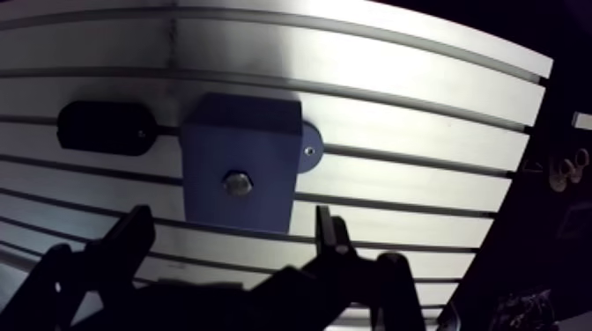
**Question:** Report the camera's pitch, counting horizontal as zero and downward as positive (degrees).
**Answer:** 62

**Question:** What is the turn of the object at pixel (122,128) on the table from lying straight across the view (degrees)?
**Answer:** 8

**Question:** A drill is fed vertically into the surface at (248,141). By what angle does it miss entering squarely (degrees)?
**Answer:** 4

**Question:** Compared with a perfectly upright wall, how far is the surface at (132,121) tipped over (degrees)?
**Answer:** 74

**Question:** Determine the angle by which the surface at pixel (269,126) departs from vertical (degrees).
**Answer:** 1

